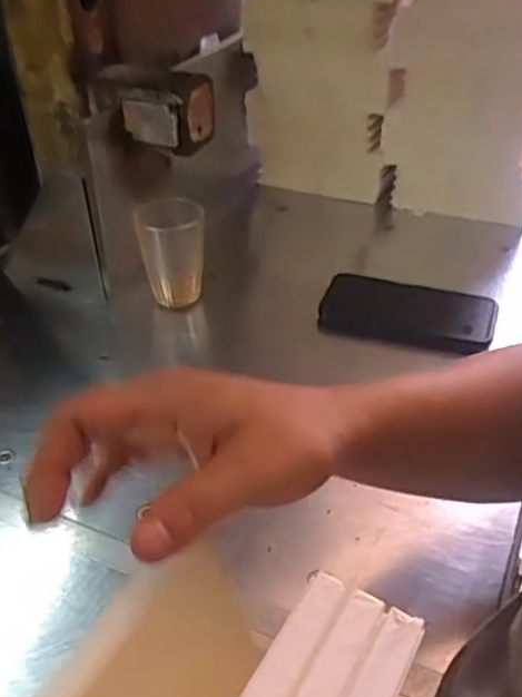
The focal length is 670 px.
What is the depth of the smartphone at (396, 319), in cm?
66.6
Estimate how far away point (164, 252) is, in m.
0.654
